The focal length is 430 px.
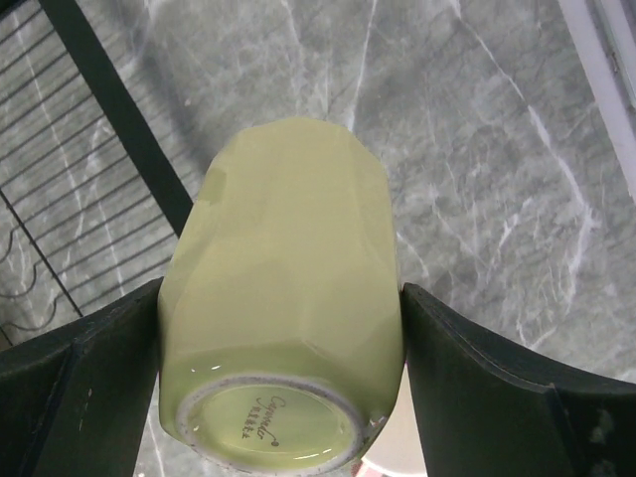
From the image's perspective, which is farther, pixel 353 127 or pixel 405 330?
pixel 353 127

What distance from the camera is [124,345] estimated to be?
10.6cm

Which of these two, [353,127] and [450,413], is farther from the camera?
[353,127]

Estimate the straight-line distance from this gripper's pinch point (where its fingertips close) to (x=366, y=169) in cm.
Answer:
5.3

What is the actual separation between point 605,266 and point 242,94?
0.305 m

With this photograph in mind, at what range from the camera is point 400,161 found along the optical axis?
0.330 metres

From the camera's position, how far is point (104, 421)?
0.096 meters

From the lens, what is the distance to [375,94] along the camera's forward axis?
320mm

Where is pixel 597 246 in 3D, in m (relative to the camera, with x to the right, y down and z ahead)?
(0.208, 0.006, 0.327)

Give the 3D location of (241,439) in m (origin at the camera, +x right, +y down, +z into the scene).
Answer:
(-0.021, 0.055, 0.116)

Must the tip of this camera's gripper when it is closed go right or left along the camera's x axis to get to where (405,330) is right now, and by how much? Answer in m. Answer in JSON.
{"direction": "right", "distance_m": 0.039}

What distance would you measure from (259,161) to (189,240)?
1.45 inches

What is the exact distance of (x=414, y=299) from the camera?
0.416ft

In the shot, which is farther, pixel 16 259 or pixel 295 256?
pixel 16 259

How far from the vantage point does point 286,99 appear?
329 mm

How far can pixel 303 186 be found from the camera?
13.4 cm

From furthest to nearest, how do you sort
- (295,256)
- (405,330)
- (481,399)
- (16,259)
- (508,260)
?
(16,259) > (508,260) > (405,330) > (295,256) > (481,399)

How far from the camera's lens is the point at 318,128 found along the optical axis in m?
0.160

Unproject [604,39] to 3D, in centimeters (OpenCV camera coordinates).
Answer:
(19.3, -13.4, 29.5)

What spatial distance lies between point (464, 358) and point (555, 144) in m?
0.279

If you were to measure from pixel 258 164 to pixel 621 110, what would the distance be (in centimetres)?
28.9

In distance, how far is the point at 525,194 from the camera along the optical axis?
1.064 feet

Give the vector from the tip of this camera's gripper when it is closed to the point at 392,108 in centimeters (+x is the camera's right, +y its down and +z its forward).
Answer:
(6.6, -11.4, 17.2)

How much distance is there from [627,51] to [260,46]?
255 mm

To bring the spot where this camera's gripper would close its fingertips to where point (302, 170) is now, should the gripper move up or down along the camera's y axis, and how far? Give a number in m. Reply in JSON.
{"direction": "up", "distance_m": 0.040}

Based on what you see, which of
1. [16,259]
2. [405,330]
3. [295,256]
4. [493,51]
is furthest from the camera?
[16,259]

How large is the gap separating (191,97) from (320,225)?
0.263 m
